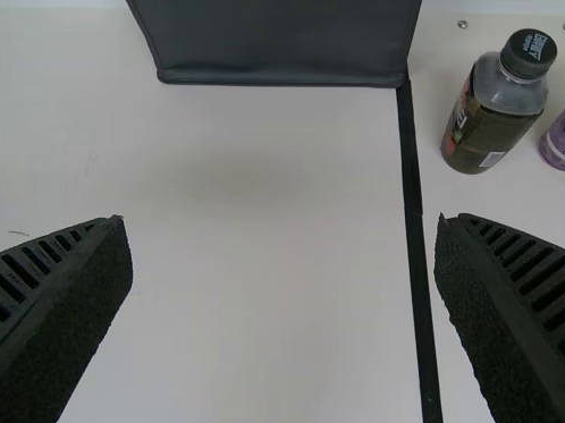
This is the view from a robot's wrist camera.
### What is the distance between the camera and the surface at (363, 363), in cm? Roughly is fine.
41 cm

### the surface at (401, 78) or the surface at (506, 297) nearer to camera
The surface at (506, 297)

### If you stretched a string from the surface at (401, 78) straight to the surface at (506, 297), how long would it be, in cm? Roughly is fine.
48 cm

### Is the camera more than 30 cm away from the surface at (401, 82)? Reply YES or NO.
YES

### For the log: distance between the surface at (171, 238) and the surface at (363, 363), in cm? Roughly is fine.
23 cm

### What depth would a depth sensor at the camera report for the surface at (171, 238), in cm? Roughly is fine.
47 cm

